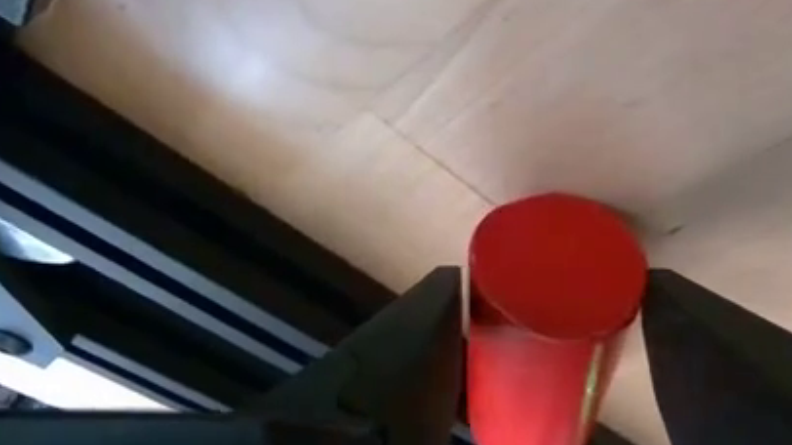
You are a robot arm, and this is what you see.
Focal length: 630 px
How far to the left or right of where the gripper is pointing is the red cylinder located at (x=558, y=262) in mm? right by 4 millimeters
